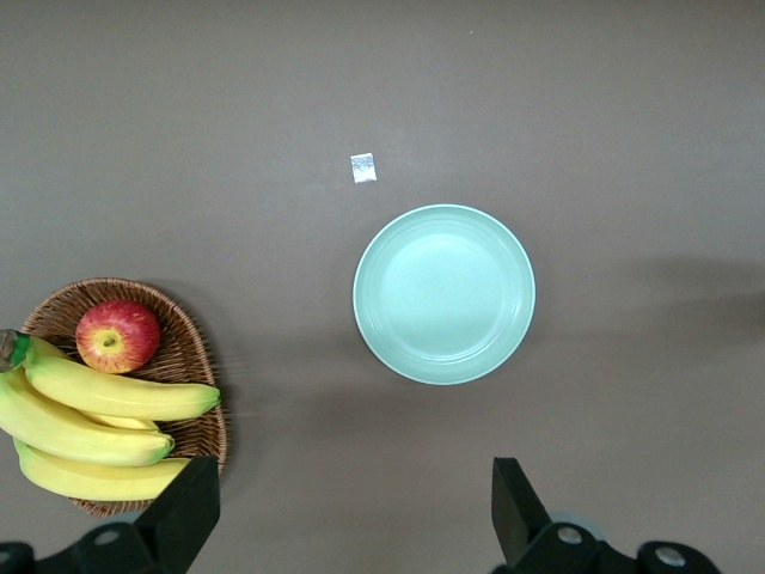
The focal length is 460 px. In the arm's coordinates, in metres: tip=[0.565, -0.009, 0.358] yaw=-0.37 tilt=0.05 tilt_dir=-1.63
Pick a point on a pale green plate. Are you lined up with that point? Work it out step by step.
Pale green plate: pixel (445, 295)
Going straight down, the gripper lands at: (372, 306)
Gap right in the picture ≈ 0.082 m
Gap up in the picture ≈ 0.008 m
Picture right, in the arm's axes = (cos(yaw), sin(yaw)) = (cos(-0.37), sin(-0.37)) = (0.932, -0.362)
Picture up, in the arm's axes = (-sin(yaw), cos(yaw)) = (0.362, 0.932)
Move = gap right × picture right + gap up × picture up = 0.082 × (0.932, -0.362) + 0.008 × (0.362, 0.932) = (0.079, -0.022) m
New position = tip + move = (0.565, -0.009) + (0.079, -0.022) = (0.644, -0.031) m
Distance to move = √(0.079² + (-0.022)²) = 0.082 m
Lined up (within 0.02 m)? 0.082 ≥ 0.02, so no
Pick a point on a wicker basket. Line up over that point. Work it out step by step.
Wicker basket: pixel (182, 358)
Going straight down, the gripper lands at: (372, 306)
Gap right in the picture ≈ -0.211 m
Gap up in the picture ≈ -0.054 m
Picture right, in the arm's axes = (cos(yaw), sin(yaw)) = (cos(-0.37), sin(-0.37)) = (0.932, -0.362)
Picture up, in the arm's axes = (-sin(yaw), cos(yaw)) = (0.362, 0.932)
Move = gap right × picture right + gap up × picture up = -0.211 × (0.932, -0.362) + (-0.054) × (0.362, 0.932) = (-0.216, 0.026) m
New position = tip + move = (0.565, -0.009) + (-0.216, 0.026) = (0.349, 0.017) m
Distance to move = √((-0.216)² + 0.026²) = 0.218 m
Already lined up (within 0.02 m)? 0.218 ≥ 0.02, so no
